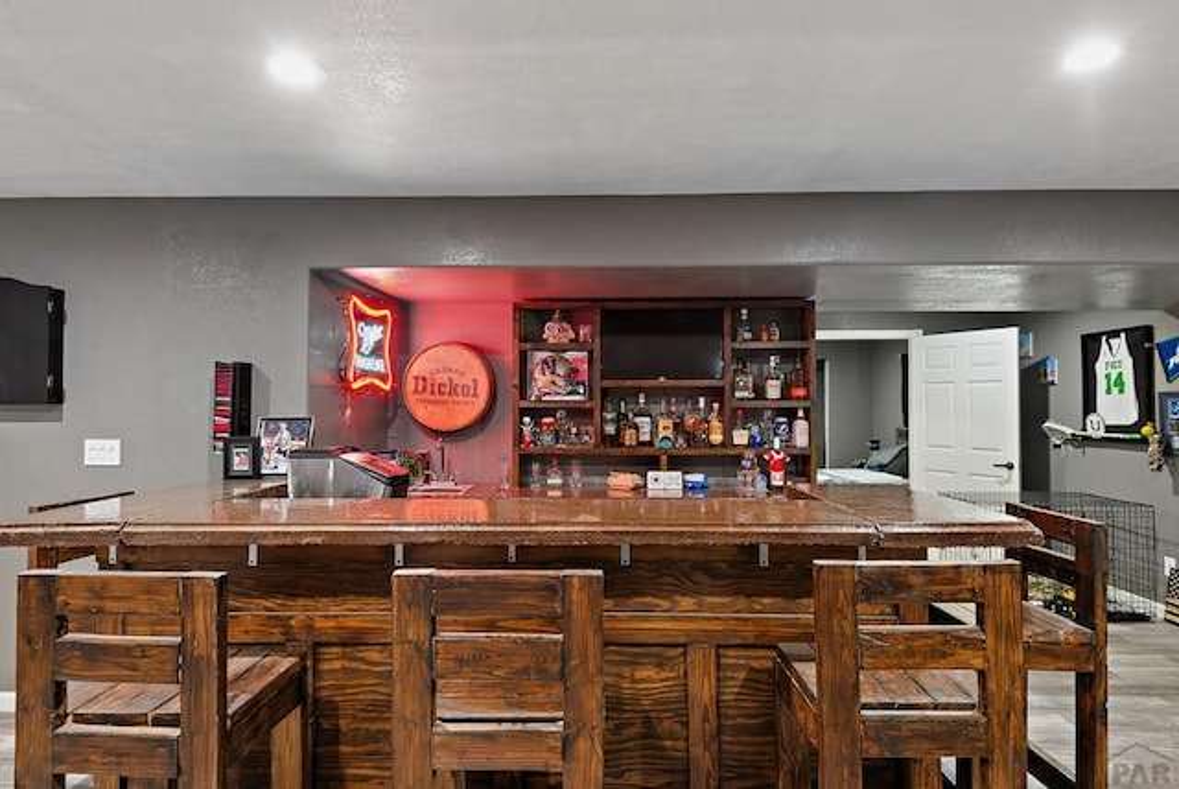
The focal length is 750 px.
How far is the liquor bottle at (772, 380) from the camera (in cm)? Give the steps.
Opposite edges: (776, 354), (772, 400)
Real size ≈ 26.5 cm
Size in the image = √((776 − 772)² + (400 − 354)²) = 46 px
Depth = focal length × real size ÷ size in the image = 750 × 26.5 ÷ 46 = 432.1 cm
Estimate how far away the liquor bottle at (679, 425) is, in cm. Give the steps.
Opposite edges: (680, 397), (679, 449)
Real size ≈ 30.9 cm
Size in the image = √((680 − 679)² + (449 − 397)²) = 52 px
Depth = focal length × real size ÷ size in the image = 750 × 30.9 ÷ 52 = 445.7 cm
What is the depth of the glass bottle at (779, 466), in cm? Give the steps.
Opposite edges: (779, 438), (773, 488)
Real size ≈ 27.7 cm
Size in the image = √((779 − 773)² + (488 − 438)²) = 50 px
Depth = focal length × real size ÷ size in the image = 750 × 27.7 ÷ 50 = 415.5 cm
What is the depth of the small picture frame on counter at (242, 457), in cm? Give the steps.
Opposite edges: (241, 435), (241, 478)
Real size ≈ 19.1 cm
Size in the image = 478 − 435 = 43 px
Depth = focal length × real size ÷ size in the image = 750 × 19.1 ÷ 43 = 333.1 cm
